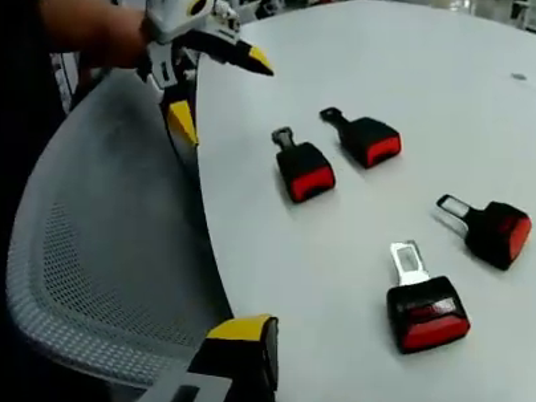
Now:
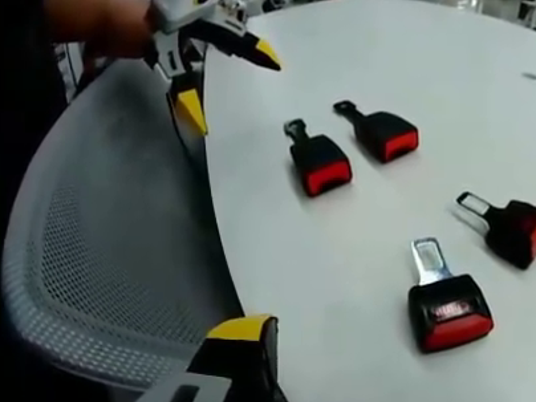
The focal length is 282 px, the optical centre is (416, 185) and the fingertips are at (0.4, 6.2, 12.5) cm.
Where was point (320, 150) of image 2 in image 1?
[304, 157]
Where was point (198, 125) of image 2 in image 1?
[189, 136]
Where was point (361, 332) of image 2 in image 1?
[343, 333]
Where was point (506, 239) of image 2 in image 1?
[484, 241]
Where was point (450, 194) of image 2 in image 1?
[431, 197]
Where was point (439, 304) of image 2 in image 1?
[416, 306]
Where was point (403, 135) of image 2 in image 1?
[386, 141]
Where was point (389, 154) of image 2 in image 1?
[372, 160]
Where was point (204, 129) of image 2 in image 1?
[195, 140]
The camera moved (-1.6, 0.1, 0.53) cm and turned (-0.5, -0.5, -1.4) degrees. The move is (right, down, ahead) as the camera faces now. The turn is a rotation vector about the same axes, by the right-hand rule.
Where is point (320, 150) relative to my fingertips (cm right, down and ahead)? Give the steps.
Same point in image 1: (304, 157)
Lens distortion: too large to triangulate
Depth ≈ 27.8 cm
Right of the camera ≈ -9.9 cm
Down from the camera ≈ -3.6 cm
Offset = (right, down, depth) - fingertips = (-9.9, -3.6, 27.8) - (0.4, 6.2, 12.5) = (-10.3, -9.8, 15.3) cm
Would the fingertips close on that exact spot? no
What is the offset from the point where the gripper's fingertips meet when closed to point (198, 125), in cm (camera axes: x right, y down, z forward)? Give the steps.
Same point in image 1: (189, 136)
Lens distortion: too large to triangulate
Depth ≈ 20.3 cm
Right of the camera ≈ -20.6 cm
Down from the camera ≈ -5.7 cm
Offset = (right, down, depth) - fingertips = (-20.6, -5.7, 20.3) - (0.4, 6.2, 12.5) = (-21.0, -11.9, 7.8) cm
Would the fingertips close on that exact spot? no
